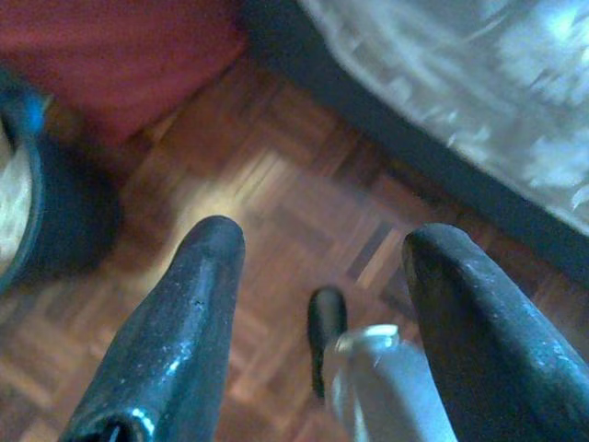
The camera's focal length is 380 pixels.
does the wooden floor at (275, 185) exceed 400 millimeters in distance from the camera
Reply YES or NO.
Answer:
YES.
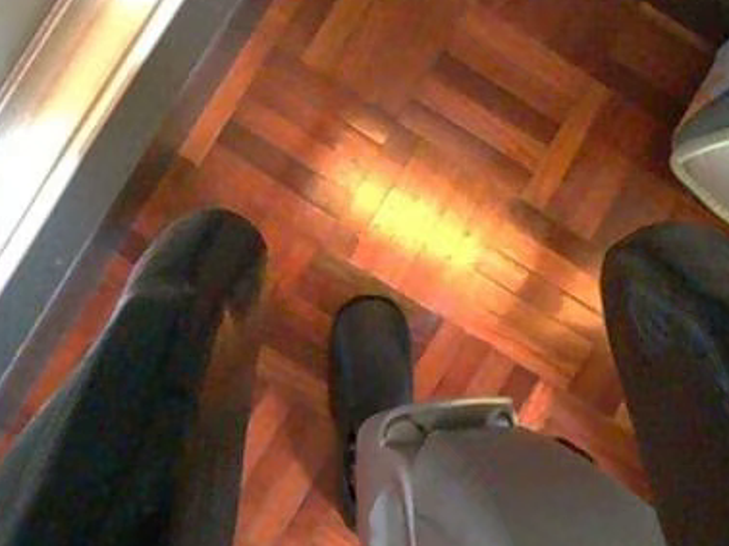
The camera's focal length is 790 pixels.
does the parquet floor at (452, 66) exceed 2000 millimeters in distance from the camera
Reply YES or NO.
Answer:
NO.
